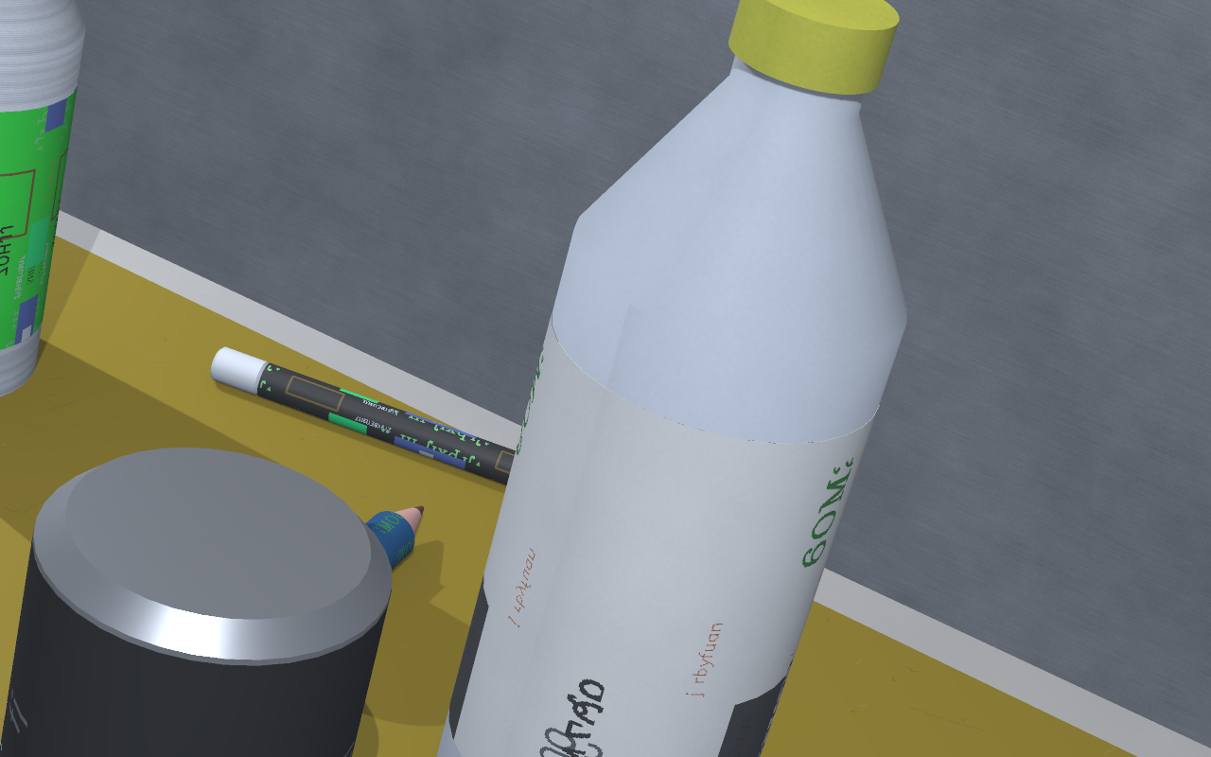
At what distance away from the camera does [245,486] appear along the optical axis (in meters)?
0.362

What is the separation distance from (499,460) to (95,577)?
12.26 inches

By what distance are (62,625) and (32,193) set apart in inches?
11.16

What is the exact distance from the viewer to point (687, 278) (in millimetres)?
447

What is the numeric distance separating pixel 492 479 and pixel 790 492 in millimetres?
191

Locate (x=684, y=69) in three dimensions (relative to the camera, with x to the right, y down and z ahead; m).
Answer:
(0.033, -0.129, 0.995)

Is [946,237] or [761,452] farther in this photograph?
[946,237]

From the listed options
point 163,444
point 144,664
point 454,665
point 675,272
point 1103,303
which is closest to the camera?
point 144,664

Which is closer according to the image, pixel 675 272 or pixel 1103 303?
pixel 675 272

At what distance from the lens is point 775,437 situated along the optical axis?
17.95 inches

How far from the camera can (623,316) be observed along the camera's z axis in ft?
1.485

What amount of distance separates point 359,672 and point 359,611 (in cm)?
1.0

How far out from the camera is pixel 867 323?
456 millimetres

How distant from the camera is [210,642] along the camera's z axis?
0.329 m

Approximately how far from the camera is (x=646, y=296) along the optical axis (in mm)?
450

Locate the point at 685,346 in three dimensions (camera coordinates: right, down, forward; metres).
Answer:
(0.015, -0.006, 0.448)

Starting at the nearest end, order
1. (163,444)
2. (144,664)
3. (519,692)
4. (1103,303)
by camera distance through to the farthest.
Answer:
(144,664) < (519,692) < (163,444) < (1103,303)

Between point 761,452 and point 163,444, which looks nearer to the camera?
point 761,452

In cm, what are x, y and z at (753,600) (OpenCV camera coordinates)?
(3.0, 4.4, 47.6)

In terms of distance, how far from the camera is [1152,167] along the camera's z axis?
3.022 ft

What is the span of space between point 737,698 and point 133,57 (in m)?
0.709

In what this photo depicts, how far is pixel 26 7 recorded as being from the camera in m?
0.575

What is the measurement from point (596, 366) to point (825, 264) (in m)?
0.049
